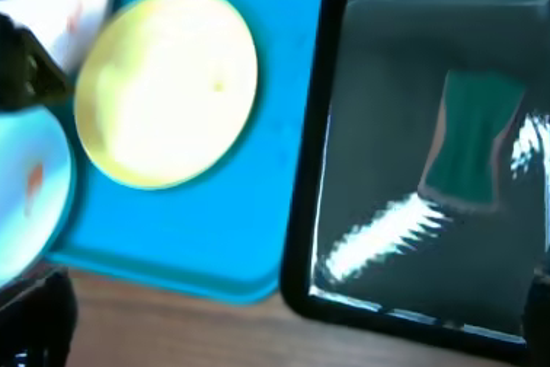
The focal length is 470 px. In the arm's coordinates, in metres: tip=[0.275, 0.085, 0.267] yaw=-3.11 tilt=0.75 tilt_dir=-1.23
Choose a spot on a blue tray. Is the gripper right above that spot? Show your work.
Blue tray: at (278, 77)
Going straight down, the gripper lands at: (399, 264)
Gap right in the picture ≈ -0.098 m
Gap up in the picture ≈ 0.156 m
Picture right, in the arm's axes = (cos(yaw), sin(yaw)) = (cos(-3.11), sin(-3.11)) = (-1.000, -0.032)
Picture up, in the arm's axes = (-sin(yaw), cos(yaw)) = (0.032, -1.000)
Move = gap right · picture right + gap up · picture up = -0.098 · (-1.000, -0.032) + 0.156 · (0.032, -1.000) = (0.103, -0.153) m
Goal = tip + move = (0.275, 0.085) + (0.103, -0.153) = (0.378, -0.068) m
Distance to move = √(0.103² + (-0.153)²) = 0.184 m
Lined up (within 0.02 m)? 0.184 ≥ 0.02, so no
